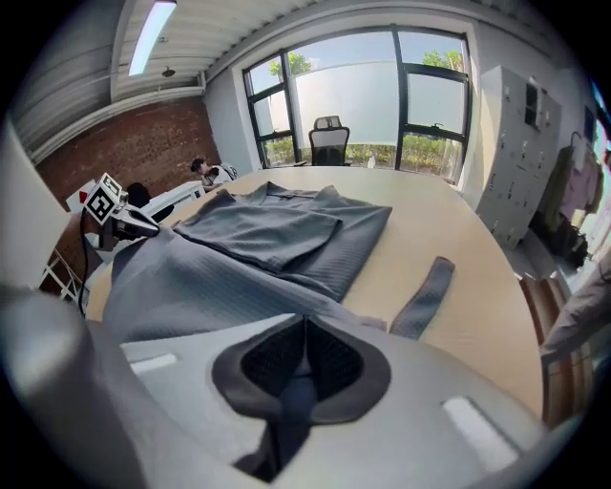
So how far away from us is the shirt at pixel <257, 239> in this picture? -> ~0.21m
Tell me whether the surface at <258, 150> is closer to the camera than the surface at <310, 116>. Reply YES or NO. -> NO
In this picture, how far from the camera is the surface at <279, 159>? -> ~2.66m
